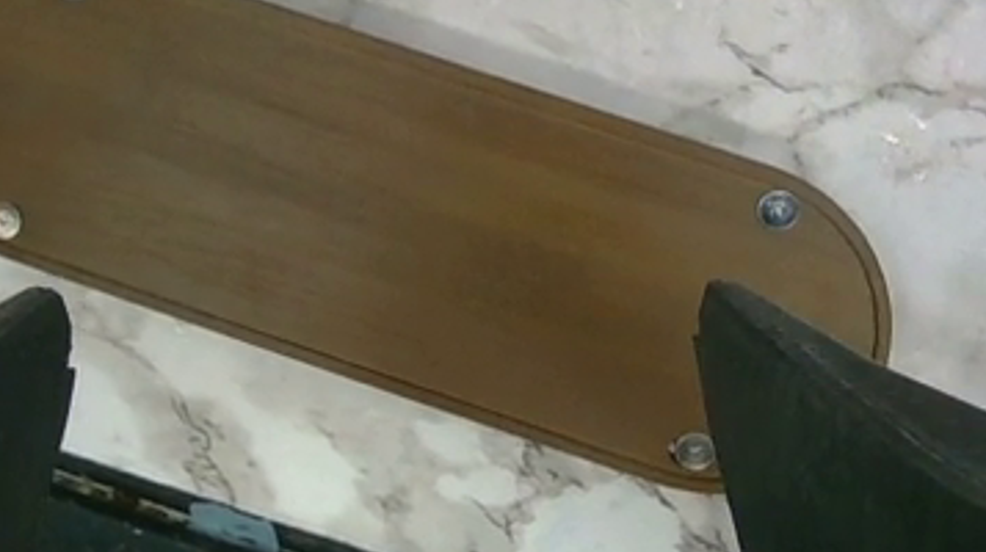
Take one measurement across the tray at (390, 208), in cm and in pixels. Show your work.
True size: about 9.9 cm
Edge pixels: (337, 371), (443, 63)
Size in pixels = sqrt((443 - 337)^2 + (371 - 63)^2) = 326 px
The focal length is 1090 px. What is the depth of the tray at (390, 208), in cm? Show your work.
Distance = focal length * true size / size in pixels = 1090 * 9.9 / 326 = 33.1 cm
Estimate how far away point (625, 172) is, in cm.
31.2
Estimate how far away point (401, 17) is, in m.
0.340
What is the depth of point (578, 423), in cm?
32.6
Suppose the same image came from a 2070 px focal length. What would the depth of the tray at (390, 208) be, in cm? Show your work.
Distance = focal length * true size / size in pixels = 2070 * 9.9 / 326 = 62.9 cm
